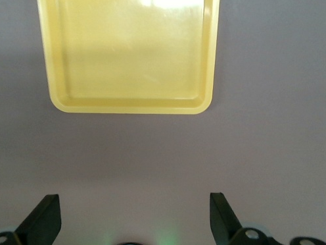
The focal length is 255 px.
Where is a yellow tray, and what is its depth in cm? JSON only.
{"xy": [131, 45], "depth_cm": 51.3}
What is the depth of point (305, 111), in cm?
54.0
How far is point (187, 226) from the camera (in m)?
0.66
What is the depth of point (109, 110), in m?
0.53
